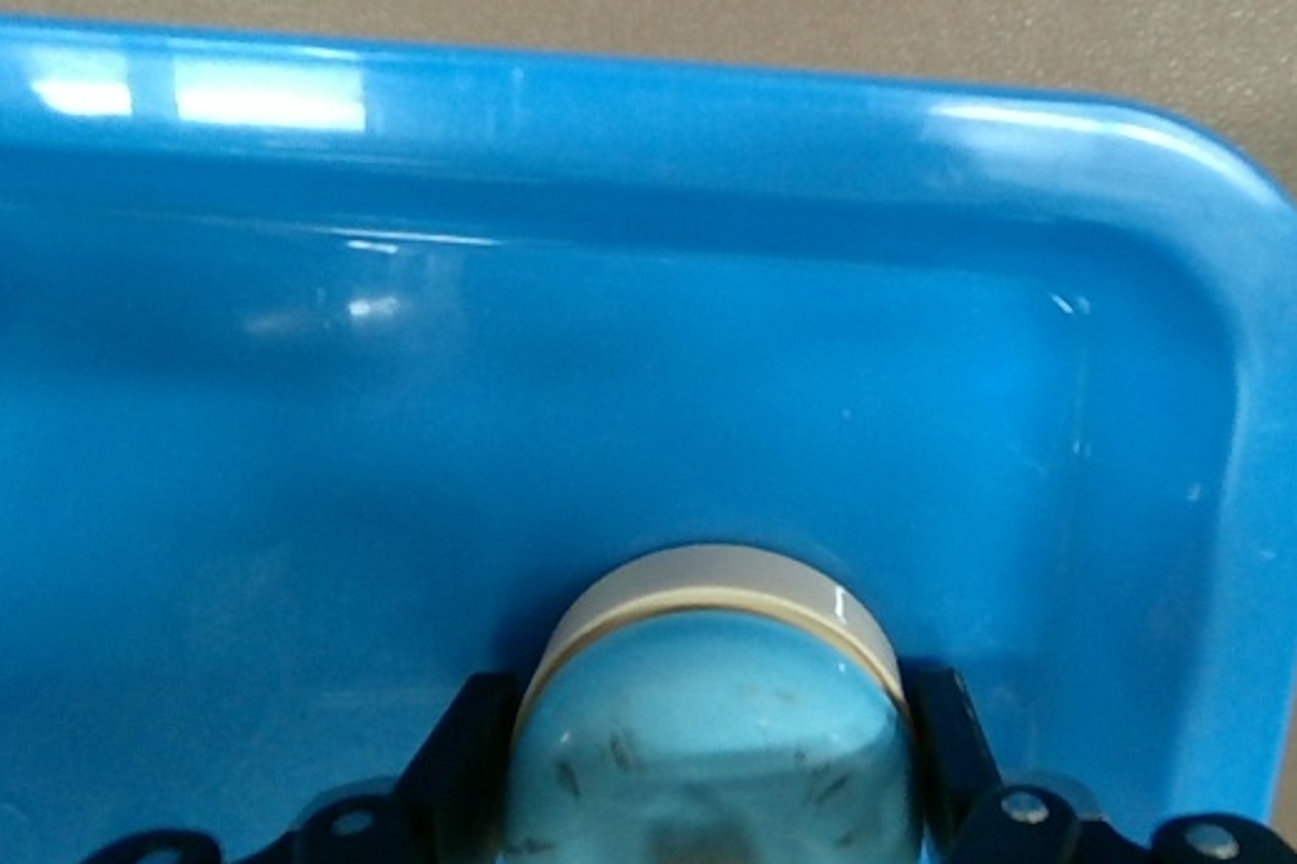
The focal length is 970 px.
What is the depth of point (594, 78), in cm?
10.2
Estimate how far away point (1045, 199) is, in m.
0.109
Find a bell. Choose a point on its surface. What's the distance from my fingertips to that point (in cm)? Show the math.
Where the fingertips would meet: pixel (713, 709), depth ≈ 16.4 cm
Bell: pixel (714, 757), depth ≈ 12.0 cm
Forward = object depth - fingertip depth = 12.0 - 16.4 = -4.4 cm
Right of the fingertips ≈ 0.3 cm
Down from the fingertips ≈ -1.0 cm
Straight-line distance = sqrt(forward^2 + right^2 + down^2) = sqrt((-4.4)^2 + 0.3^2 + (-1.0)^2) = 4.5 cm
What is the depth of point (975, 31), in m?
0.138
